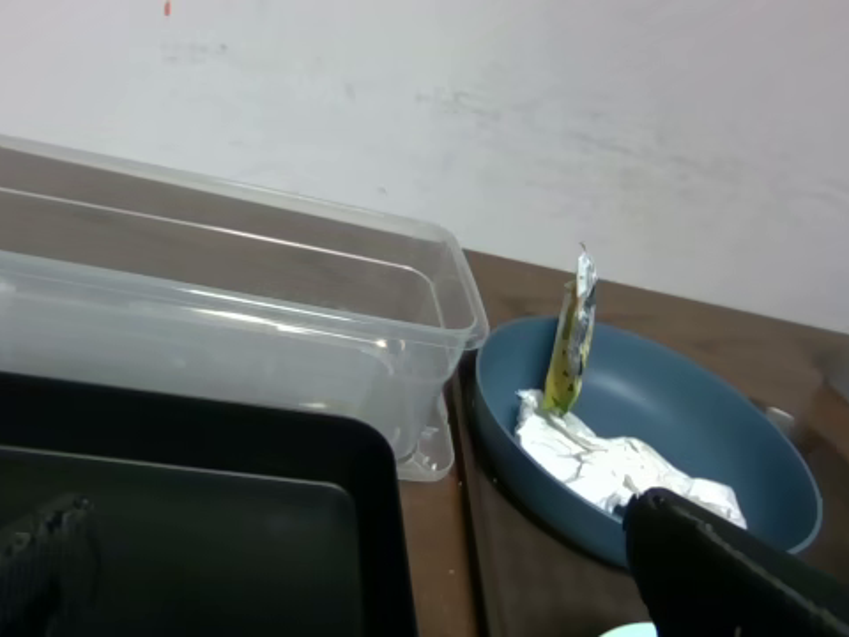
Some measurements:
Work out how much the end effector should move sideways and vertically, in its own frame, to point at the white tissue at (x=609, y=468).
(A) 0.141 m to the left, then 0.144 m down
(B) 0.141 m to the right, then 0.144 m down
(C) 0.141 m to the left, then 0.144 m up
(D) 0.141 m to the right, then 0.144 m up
(B) 0.141 m to the right, then 0.144 m down
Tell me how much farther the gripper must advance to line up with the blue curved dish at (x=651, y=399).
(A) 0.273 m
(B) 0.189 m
(A) 0.273 m
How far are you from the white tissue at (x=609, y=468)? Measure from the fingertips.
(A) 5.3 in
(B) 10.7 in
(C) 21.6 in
(B) 10.7 in
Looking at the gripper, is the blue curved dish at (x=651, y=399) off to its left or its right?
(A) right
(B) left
(A) right
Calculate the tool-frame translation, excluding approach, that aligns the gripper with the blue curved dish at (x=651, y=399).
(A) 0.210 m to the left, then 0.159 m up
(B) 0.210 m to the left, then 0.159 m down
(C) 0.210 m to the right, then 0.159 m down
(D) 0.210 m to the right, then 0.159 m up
(C) 0.210 m to the right, then 0.159 m down
